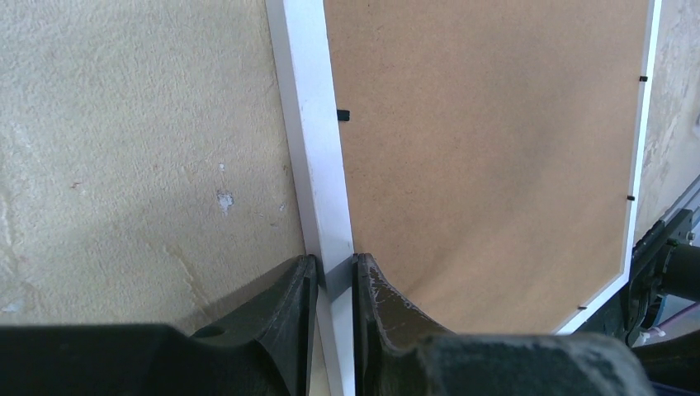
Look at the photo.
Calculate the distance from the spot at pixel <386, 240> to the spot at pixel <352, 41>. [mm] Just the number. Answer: 87
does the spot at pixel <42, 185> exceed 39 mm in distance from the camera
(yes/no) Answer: yes
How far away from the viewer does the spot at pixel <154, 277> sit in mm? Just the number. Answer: 119
